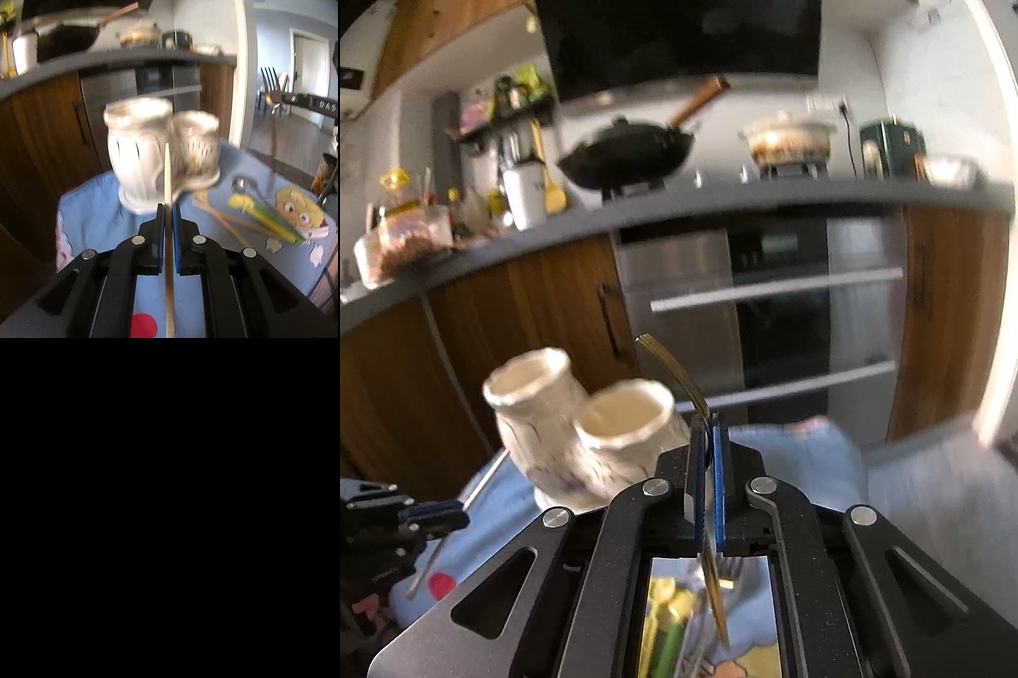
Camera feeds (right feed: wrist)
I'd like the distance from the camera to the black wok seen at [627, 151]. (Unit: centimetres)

About 61.7 centimetres.

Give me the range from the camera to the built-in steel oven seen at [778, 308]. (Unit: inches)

About 23.2 inches.

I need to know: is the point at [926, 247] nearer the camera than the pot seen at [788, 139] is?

Yes.

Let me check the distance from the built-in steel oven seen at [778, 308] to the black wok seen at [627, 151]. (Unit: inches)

About 18.5 inches.

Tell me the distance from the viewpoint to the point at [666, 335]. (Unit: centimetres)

About 60.9 centimetres.

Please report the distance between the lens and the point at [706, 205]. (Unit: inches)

About 19.4 inches.

